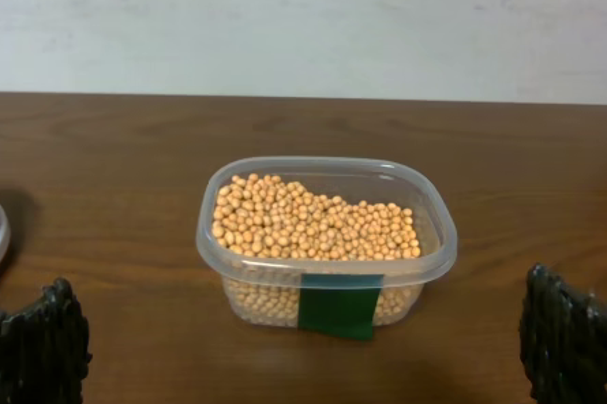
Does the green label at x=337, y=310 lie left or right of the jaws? Right, that's it.
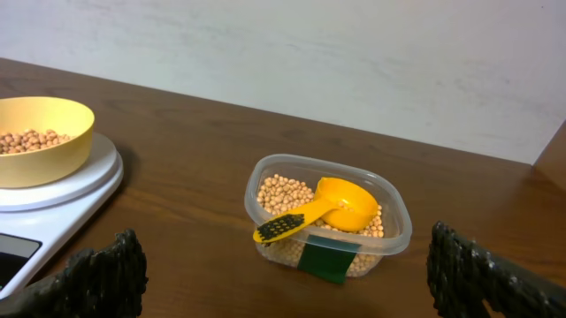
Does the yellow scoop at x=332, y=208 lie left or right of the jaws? Right, that's it.
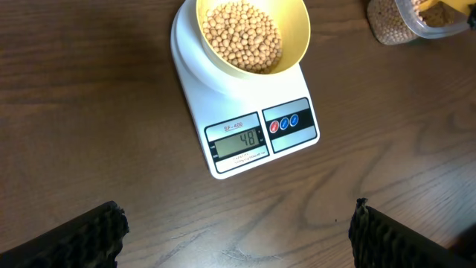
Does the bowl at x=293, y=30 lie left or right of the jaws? Right, that's it.
